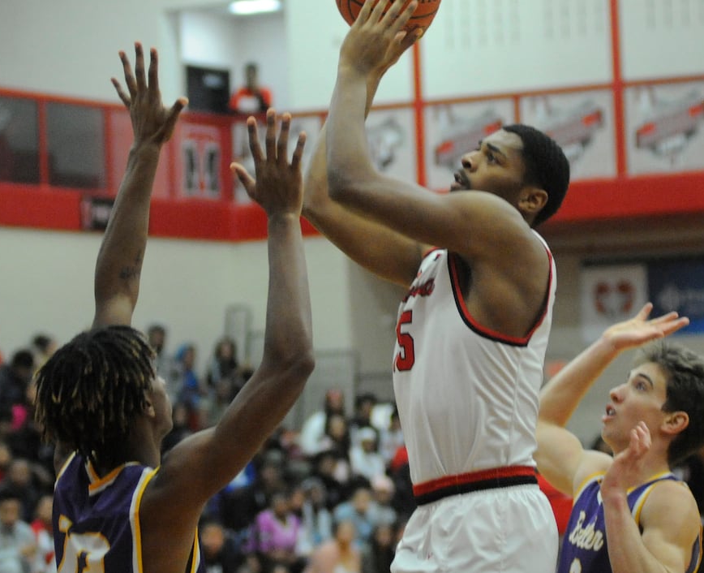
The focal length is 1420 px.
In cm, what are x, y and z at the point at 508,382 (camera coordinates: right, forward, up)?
(40, 359, -24)

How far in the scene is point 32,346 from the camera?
1603cm

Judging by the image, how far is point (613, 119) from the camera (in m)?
16.6

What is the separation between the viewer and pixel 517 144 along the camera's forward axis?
3752 mm

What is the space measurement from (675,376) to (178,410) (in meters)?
10.7

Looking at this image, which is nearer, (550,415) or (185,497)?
(185,497)

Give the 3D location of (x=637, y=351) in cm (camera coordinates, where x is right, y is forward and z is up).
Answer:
(85, 425, -19)

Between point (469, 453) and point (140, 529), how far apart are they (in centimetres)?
107

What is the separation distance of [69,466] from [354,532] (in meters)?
9.48

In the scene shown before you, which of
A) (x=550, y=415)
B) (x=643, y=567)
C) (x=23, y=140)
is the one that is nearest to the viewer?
(x=643, y=567)

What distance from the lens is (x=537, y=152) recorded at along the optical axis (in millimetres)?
3752

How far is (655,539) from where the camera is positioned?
3.73 meters

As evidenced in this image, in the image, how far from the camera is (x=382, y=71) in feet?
11.8

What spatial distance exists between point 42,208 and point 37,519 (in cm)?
620

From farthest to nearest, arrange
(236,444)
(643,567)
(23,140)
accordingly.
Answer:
(23,140), (643,567), (236,444)

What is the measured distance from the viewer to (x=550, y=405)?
4.40 metres

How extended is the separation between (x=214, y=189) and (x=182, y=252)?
3.10 feet

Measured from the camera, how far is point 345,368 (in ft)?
59.2

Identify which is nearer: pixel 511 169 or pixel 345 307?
pixel 511 169

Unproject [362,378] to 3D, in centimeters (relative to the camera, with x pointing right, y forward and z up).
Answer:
(14, 1809, -117)

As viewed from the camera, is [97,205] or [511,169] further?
[97,205]

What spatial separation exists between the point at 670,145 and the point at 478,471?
44.5ft

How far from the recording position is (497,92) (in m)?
19.2
